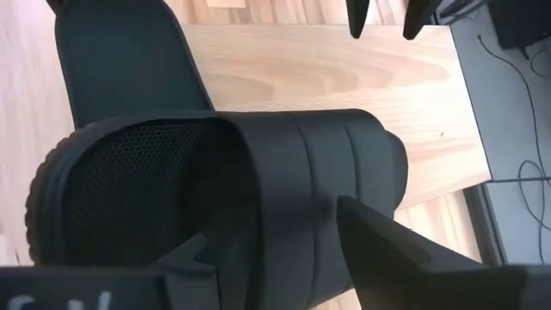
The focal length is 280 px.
**Robot, how far forward along the tool axis is the sole-up black slide near x=131, y=73 from your fingertips?
[1] 1.1 inches
[2] 1.7 inches
[3] 3.7 inches
[4] 2.5 inches**
3

**what's the in-plane offset to the sole-up black slide near x=131, y=73 from the tool tip's line
[1] right by 4.1 inches, down by 1.7 inches
[2] right by 4.1 inches, up by 1.7 inches
[3] left by 4.1 inches, down by 1.7 inches
[4] left by 4.1 inches, up by 1.7 inches**
4

